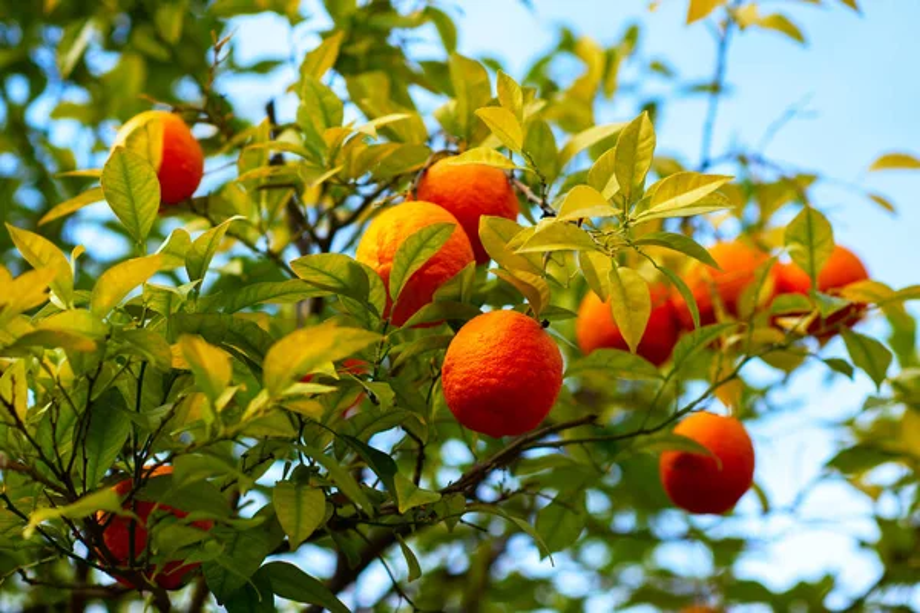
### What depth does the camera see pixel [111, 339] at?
0.917 m.

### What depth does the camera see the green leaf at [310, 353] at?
0.855 m.

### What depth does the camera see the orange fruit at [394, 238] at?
1.017 m.

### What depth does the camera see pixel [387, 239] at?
1.021 m.

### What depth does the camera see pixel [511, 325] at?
0.970 m.

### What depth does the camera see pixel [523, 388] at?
0.958 m.

